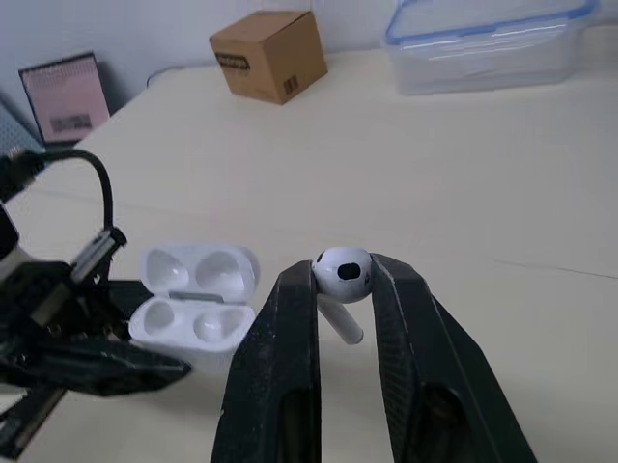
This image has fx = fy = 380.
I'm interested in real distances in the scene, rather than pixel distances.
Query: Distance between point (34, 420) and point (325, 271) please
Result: approx 0.147 meters
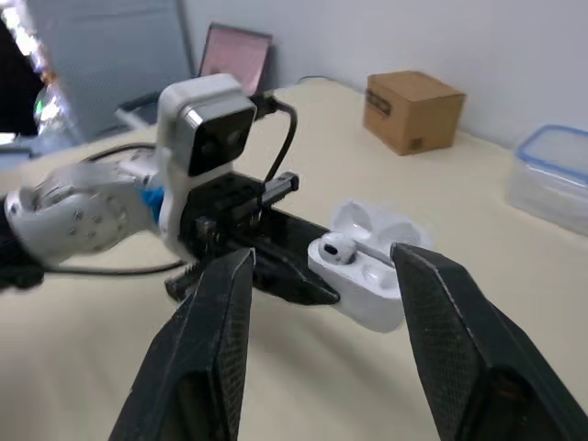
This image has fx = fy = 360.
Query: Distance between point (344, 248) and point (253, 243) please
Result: approx 0.059 meters
